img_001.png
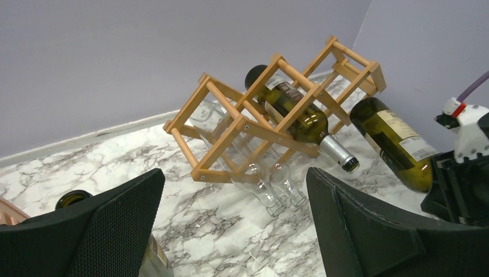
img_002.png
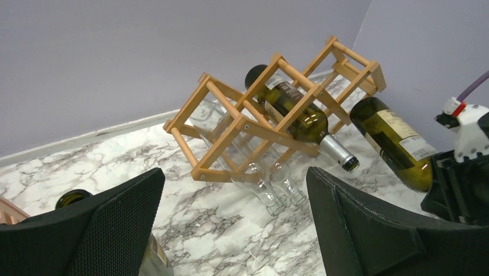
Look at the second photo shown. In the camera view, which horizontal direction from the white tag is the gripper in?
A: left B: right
A: left

